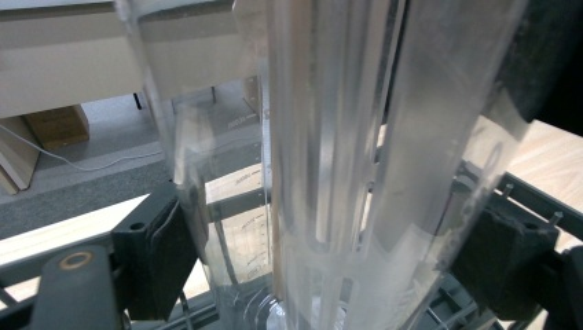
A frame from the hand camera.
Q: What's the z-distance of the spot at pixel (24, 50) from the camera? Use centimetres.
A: 107.7 centimetres.
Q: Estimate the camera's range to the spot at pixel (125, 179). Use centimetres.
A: 135.5 centimetres.
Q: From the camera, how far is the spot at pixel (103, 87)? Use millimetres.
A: 1254 millimetres.
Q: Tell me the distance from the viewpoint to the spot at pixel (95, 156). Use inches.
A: 58.9 inches.
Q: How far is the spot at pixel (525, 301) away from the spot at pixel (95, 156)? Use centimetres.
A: 177.1 centimetres.
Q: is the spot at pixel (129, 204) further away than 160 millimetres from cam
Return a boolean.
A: True
